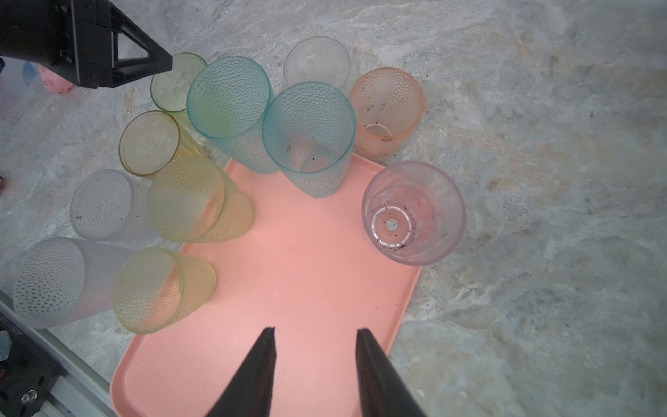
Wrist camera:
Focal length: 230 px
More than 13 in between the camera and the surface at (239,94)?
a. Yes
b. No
b. No
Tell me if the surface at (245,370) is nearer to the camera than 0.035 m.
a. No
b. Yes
a. No
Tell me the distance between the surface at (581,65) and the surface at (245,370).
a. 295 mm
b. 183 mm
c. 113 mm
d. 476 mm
d. 476 mm
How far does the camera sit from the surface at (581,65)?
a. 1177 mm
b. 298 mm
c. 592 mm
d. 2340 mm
b. 298 mm
